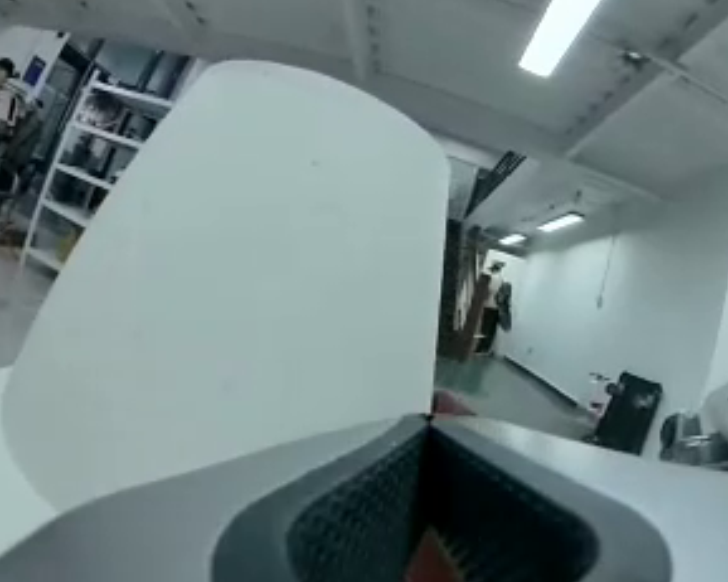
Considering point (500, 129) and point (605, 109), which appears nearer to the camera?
point (605, 109)

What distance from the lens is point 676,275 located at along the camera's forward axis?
106.37 inches

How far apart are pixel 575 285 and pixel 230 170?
5223 mm

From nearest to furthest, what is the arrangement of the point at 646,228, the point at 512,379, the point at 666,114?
the point at 666,114 → the point at 646,228 → the point at 512,379

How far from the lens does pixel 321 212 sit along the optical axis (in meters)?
0.14

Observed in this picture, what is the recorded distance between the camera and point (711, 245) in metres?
2.33

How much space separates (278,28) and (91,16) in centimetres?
281.0

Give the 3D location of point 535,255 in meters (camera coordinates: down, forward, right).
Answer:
(-0.448, 4.825, 2.329)

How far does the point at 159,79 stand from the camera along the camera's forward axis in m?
5.69

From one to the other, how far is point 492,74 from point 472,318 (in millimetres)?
3226

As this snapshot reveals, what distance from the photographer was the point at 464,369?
15.425 ft

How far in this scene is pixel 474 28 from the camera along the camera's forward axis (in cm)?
219.1

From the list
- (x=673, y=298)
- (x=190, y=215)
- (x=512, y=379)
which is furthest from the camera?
(x=512, y=379)

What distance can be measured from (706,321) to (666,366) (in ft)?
1.75

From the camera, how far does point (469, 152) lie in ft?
16.57

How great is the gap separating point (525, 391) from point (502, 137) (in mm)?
2914

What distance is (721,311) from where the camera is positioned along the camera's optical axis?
2.12 meters

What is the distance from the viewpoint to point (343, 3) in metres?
2.16

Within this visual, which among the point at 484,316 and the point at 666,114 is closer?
the point at 666,114

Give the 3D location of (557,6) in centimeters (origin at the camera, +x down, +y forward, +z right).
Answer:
(-128.3, 128.1, 85.4)

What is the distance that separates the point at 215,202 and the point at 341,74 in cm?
373.0

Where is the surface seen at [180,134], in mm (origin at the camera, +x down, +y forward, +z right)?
(-63, 145, -79)

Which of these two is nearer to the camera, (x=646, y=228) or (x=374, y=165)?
(x=374, y=165)
